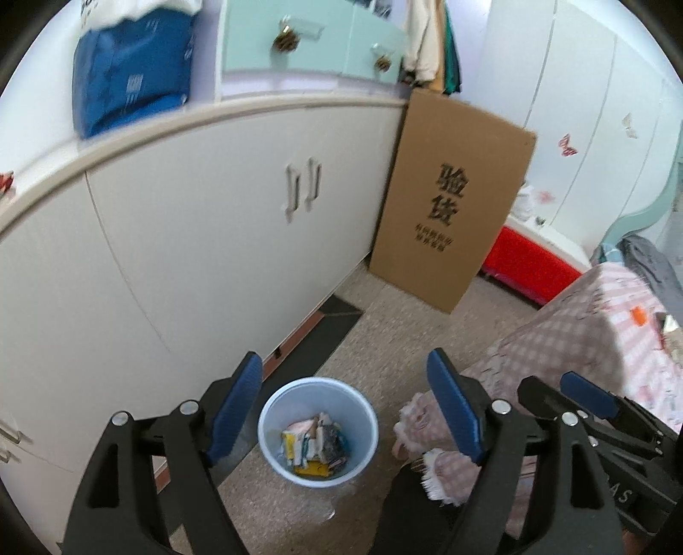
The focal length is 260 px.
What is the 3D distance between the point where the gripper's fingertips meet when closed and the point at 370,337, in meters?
0.856

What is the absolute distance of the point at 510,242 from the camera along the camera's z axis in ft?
3.595

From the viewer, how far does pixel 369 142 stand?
0.671m

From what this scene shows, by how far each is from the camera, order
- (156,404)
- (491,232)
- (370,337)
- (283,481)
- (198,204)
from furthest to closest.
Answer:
1. (370,337)
2. (491,232)
3. (283,481)
4. (156,404)
5. (198,204)

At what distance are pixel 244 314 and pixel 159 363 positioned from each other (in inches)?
9.10

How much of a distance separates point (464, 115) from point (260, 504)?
1.274m

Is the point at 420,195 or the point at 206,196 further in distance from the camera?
the point at 420,195

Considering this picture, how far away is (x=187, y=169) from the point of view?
0.275m

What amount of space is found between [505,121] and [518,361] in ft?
2.271

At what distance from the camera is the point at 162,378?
1.276 ft

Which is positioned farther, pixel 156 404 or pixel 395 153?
pixel 395 153

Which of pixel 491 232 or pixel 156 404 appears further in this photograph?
pixel 491 232

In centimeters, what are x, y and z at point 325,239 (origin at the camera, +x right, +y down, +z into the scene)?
(-5.1, -13.0, 74.9)

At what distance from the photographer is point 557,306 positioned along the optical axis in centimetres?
31.3

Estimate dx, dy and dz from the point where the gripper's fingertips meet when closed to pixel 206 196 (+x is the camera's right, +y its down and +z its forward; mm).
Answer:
(-198, -162, 197)

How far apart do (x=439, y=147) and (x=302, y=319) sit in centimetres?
73.8

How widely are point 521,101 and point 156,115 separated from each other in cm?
155.1

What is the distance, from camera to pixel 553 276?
3.406 feet

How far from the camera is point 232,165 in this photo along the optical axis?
0.339 m

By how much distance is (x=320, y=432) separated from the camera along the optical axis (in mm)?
604

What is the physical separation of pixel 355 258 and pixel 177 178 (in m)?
0.830

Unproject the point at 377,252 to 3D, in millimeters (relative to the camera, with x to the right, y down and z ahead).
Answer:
(147, -141, 1128)

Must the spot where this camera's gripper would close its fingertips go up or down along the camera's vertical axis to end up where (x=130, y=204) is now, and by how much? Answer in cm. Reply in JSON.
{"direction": "up", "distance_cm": 13.0}

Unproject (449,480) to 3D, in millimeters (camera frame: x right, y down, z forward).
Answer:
(162, 300, 296)

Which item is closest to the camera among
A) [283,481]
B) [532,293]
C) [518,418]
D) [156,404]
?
[518,418]

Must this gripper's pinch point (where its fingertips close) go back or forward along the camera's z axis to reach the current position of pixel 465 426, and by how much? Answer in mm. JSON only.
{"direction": "back", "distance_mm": 62}

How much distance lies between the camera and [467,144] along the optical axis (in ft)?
2.216
